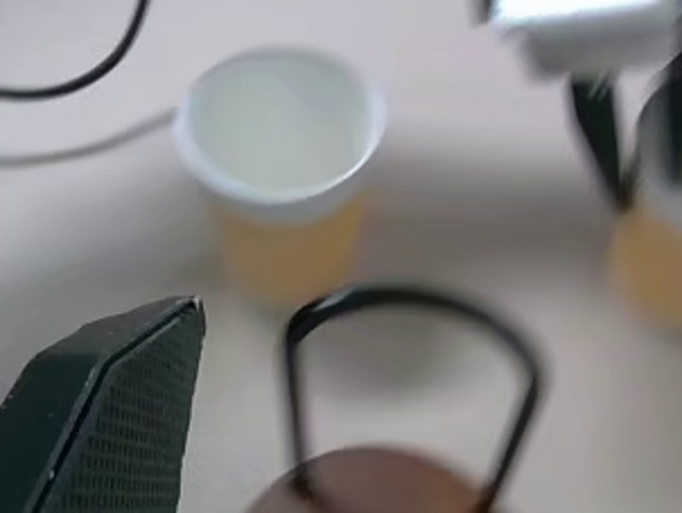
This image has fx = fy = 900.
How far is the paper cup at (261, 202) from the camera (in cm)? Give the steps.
True size ~ 9.8 cm
Opposite edges: (242, 288), (297, 50)
Apparent size = sqrt((297 - 242)**2 + (288 - 50)**2) = 244 px
Distance from the camera = focal length * true size / apparent size = 900 * 9.8 / 244 = 36.1 cm
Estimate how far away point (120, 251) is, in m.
0.382
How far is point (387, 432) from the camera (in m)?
0.335
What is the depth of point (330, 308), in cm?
23.3
